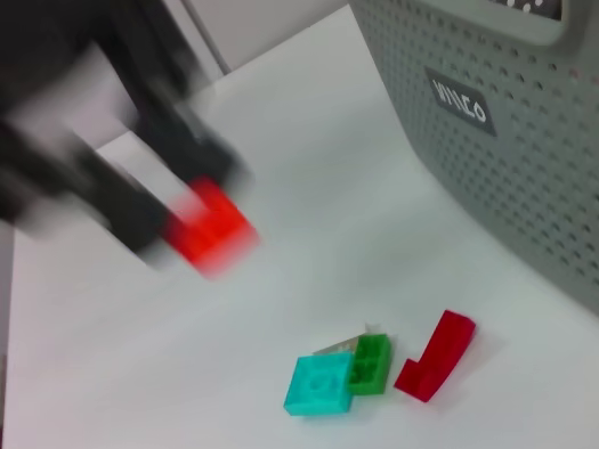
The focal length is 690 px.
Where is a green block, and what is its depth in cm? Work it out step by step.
Position in the image: (371, 366)
Endpoints: (353, 361), (388, 369)
Size in the image = √((388 − 353)² + (369 − 361)²) = 36 px
Real size ≈ 1.8 cm
Depth = focal length × real size ÷ size in the image = 690 × 1.8 ÷ 36 = 34.5 cm
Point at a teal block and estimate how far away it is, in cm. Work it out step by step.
Position in the image: (317, 392)
Endpoints: (318, 356), (318, 415)
Size in the image = 415 − 356 = 59 px
Real size ≈ 3.1 cm
Depth = focal length × real size ÷ size in the image = 690 × 3.1 ÷ 59 = 36.3 cm
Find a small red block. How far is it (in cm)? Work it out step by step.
Position in the image: (422, 377)
Endpoints: (408, 394), (465, 317)
Size in the image = √((465 − 408)² + (394 − 317)²) = 96 px
Real size ≈ 4.8 cm
Depth = focal length × real size ÷ size in the image = 690 × 4.8 ÷ 96 = 34.5 cm
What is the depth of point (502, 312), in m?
0.351
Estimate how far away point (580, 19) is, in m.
0.192
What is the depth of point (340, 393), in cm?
33.7
